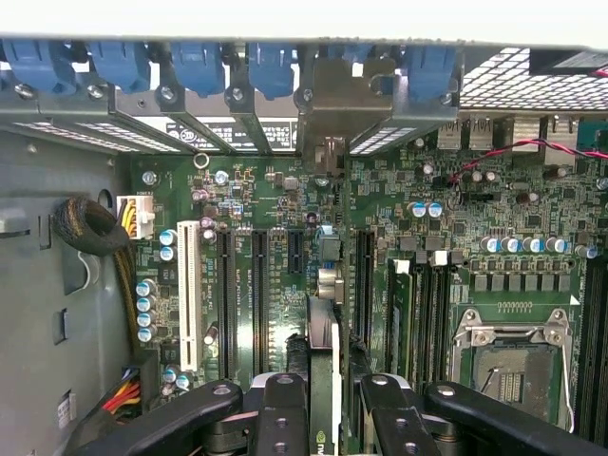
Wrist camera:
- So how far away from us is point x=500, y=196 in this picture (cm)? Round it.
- around 22 centimeters
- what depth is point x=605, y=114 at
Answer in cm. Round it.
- around 19 centimeters
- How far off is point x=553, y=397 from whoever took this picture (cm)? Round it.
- around 23 centimeters
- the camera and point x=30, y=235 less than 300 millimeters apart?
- yep
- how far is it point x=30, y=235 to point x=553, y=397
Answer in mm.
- around 299 millimeters
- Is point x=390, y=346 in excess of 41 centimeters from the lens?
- nope
